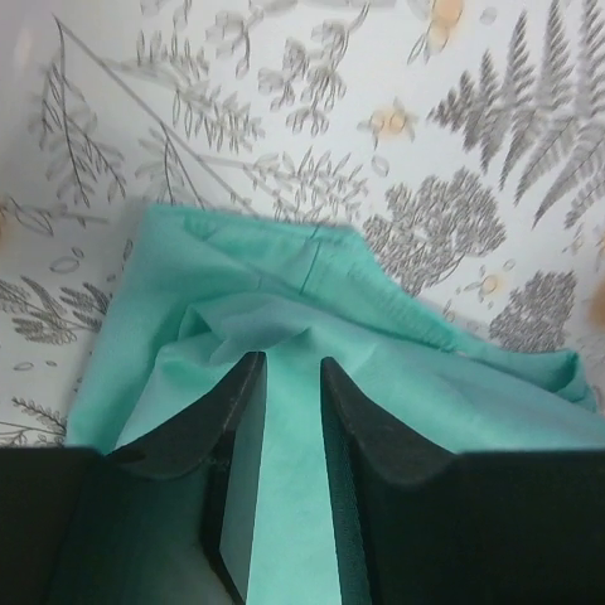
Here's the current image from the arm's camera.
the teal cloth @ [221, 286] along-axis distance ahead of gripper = 4.1 centimeters
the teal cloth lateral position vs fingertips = left 2.6 centimeters
